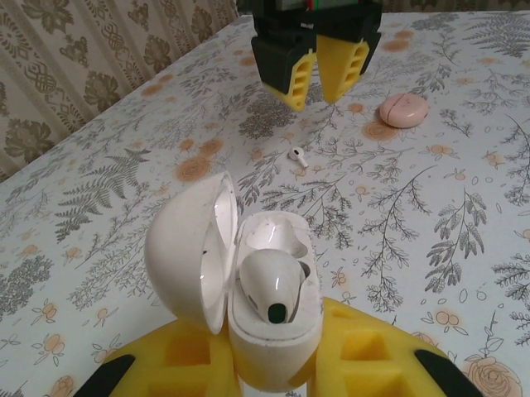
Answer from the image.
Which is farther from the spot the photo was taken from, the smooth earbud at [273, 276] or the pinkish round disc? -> From the camera's viewpoint, the farther of the smooth earbud at [273, 276] and the pinkish round disc is the pinkish round disc.
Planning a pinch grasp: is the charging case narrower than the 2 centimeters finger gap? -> No.
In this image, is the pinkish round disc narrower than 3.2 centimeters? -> No.
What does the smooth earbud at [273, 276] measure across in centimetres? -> The width across the smooth earbud at [273, 276] works out to 1.3 centimeters.
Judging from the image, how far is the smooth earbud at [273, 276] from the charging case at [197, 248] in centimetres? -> The estimated distance from the charging case at [197, 248] to the smooth earbud at [273, 276] is 1.6 centimeters.
